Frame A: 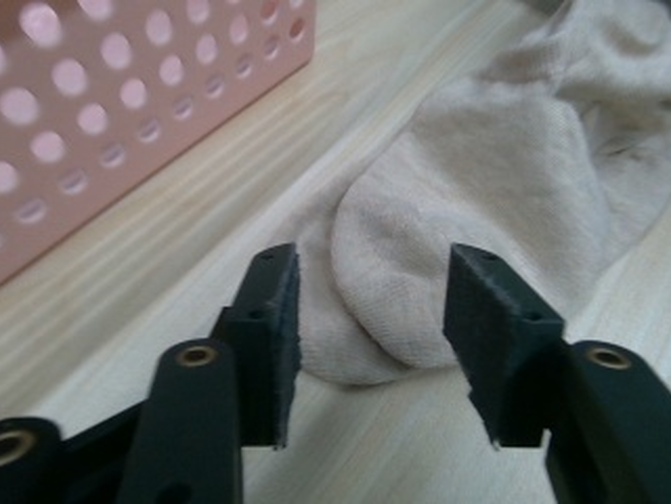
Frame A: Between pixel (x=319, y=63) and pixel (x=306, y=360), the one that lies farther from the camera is pixel (x=319, y=63).
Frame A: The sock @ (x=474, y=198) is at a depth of 16.0 centimetres.
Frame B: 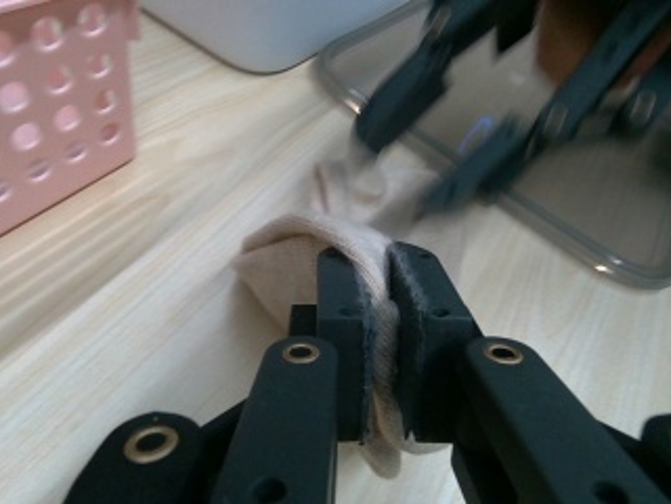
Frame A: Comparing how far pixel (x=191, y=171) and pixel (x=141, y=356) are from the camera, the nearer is pixel (x=141, y=356).
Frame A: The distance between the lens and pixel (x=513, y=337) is 7.2 centimetres.
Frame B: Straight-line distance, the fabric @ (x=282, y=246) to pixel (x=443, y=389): 7.6 centimetres.
